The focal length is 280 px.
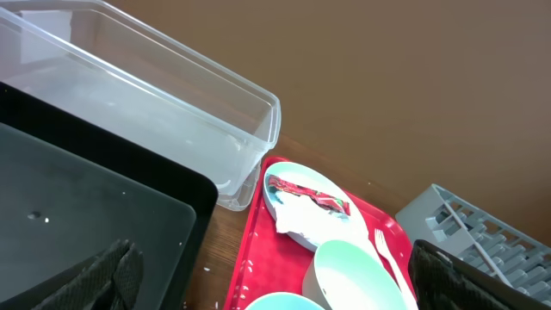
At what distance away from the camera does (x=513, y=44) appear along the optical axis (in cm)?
52.3

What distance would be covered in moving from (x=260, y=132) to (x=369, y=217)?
259mm

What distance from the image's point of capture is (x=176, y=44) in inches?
16.69

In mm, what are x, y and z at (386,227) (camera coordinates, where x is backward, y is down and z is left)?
(-510, 132, -201)

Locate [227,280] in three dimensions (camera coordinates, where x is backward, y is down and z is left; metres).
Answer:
(-0.273, 0.122, 0.048)

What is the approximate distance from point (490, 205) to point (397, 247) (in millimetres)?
403

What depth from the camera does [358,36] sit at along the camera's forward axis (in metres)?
0.531

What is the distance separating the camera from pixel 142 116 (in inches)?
11.59

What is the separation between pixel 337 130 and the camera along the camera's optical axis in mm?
623

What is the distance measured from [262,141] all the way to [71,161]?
0.650 ft

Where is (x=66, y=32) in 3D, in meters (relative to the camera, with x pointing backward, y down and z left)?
(-0.368, -0.165, 0.279)

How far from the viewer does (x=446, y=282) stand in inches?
2.93

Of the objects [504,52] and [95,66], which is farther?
[504,52]

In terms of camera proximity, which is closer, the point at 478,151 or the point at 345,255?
the point at 345,255

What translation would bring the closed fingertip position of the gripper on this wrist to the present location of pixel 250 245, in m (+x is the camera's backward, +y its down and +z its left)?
(-0.223, 0.069, 0.029)

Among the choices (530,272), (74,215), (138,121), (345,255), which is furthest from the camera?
(530,272)

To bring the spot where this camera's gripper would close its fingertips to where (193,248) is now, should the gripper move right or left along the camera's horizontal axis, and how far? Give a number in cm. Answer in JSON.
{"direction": "left", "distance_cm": 8.0}

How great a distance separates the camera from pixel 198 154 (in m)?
0.319

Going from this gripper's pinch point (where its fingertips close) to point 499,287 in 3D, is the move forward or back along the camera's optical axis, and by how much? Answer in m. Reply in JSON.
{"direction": "back", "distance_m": 0.033}

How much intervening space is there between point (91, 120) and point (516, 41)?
2.336 ft

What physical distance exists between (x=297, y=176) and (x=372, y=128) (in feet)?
0.796

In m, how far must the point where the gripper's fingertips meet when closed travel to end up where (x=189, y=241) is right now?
0.211

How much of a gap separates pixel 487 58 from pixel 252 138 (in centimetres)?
52.3

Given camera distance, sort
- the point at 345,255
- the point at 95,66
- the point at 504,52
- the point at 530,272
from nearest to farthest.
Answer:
1. the point at 95,66
2. the point at 345,255
3. the point at 504,52
4. the point at 530,272

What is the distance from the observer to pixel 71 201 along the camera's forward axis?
252 mm

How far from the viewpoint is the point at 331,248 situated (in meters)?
0.325

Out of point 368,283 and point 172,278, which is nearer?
point 172,278
